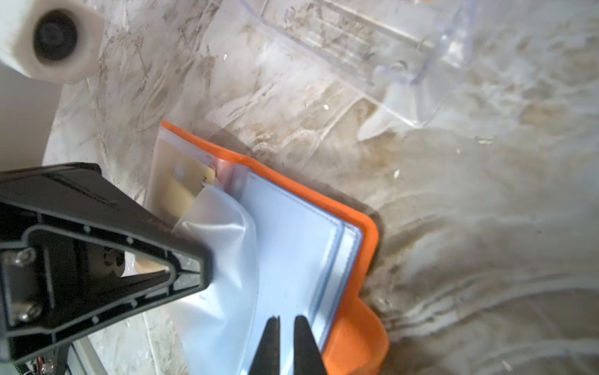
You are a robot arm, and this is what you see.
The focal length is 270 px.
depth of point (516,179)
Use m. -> 0.082 m from the camera.
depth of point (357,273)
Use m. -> 0.104 m from the camera.
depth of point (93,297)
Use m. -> 0.116 m from the camera.
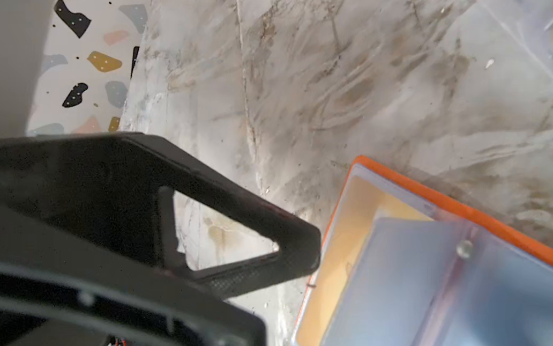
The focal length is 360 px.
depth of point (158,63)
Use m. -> 0.482 m from the camera.
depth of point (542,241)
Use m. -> 0.102 m from the camera.
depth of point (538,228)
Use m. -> 0.104 m from the camera.
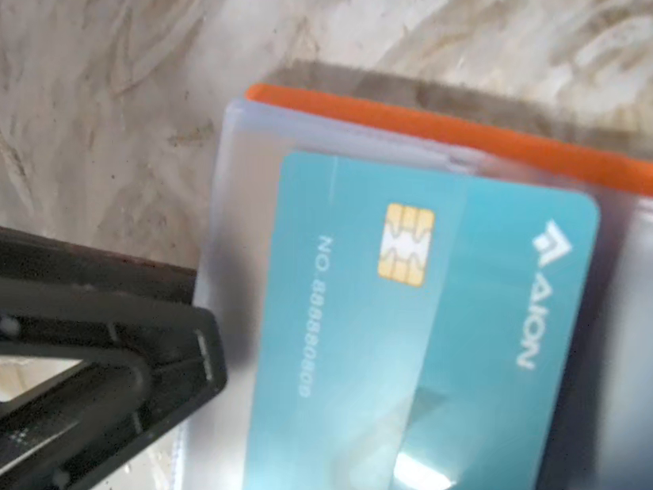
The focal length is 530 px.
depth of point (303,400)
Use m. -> 0.099 m from the camera.
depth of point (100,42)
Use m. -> 0.170 m from the camera.
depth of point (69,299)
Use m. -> 0.090 m from the camera.
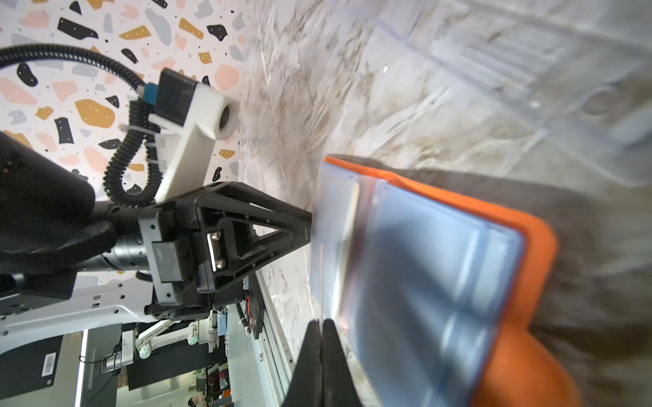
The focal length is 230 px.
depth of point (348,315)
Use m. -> 0.135 m from the camera.
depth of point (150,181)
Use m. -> 0.178 m from the camera.
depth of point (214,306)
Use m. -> 0.399 m from the camera.
